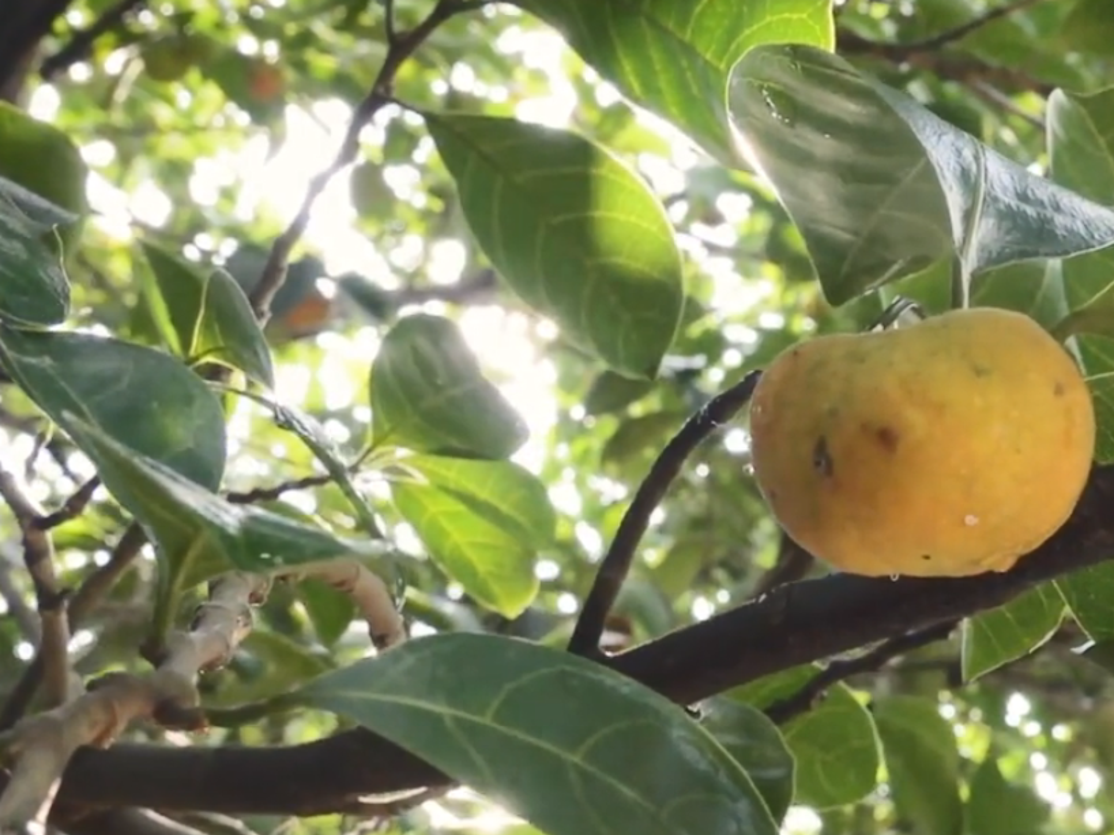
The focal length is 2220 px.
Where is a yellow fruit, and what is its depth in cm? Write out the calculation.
Location: (925, 444)
Edge pixels: (753, 461), (1094, 428)
Size in the image = √((1094 - 753)² + (461 - 428)²) = 343 px
Actual size ≈ 7.0 cm
Distance = focal length · actual size / size in the image = 2220 · 7.0 / 343 = 45.3 cm
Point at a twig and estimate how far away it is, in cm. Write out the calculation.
Location: (644, 511)
Edge pixels: (568, 647), (753, 372)
Size in the image = √((753 - 568)² + (647 - 372)²) = 331 px
Actual size ≈ 7.9 cm
Distance = focal length · actual size / size in the image = 2220 · 7.9 / 331 = 53.0 cm
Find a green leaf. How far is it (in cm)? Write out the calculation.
Location: (895, 180)
Edge pixels: (729, 104), (1105, 245)
Size in the image = √((1105 - 729)² + (245 - 104)²) = 402 px
Actual size ≈ 8.8 cm
Distance = focal length · actual size / size in the image = 2220 · 8.8 / 402 = 48.6 cm
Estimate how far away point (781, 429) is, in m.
0.47
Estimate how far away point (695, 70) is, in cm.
64.0
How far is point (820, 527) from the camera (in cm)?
46.3
